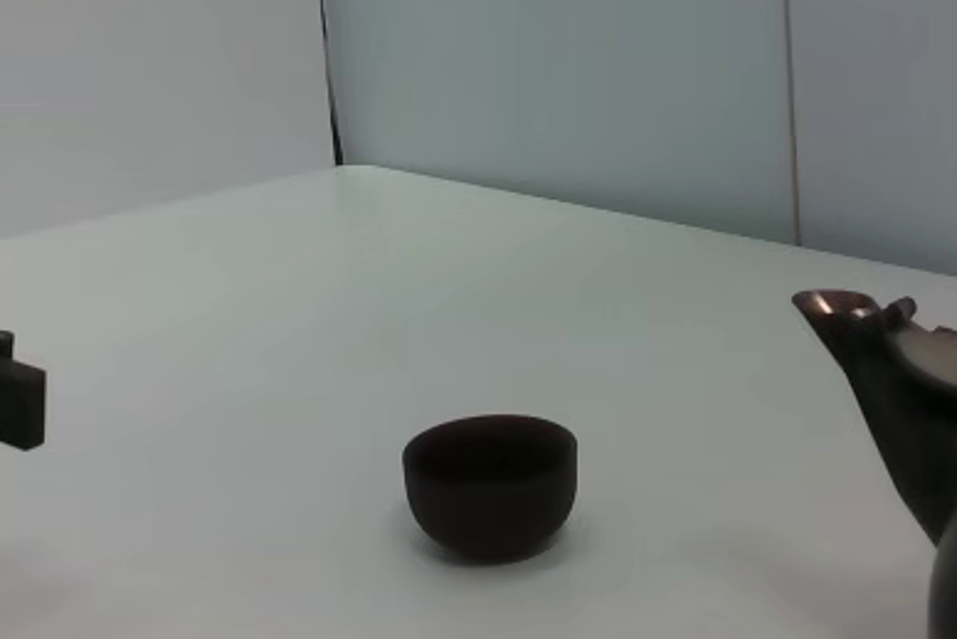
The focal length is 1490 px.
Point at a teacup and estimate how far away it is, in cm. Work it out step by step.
Position in the image: (489, 482)
Opposite edges: (405, 489), (575, 489)
Span in the image = 575 − 405 = 170 px
Real span ≈ 4.9 cm
Distance = focal length × real span / span in the image = 1490 × 4.9 / 170 = 42.9 cm
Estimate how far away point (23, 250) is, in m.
0.859
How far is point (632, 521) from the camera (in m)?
0.446
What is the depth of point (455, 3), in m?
0.910
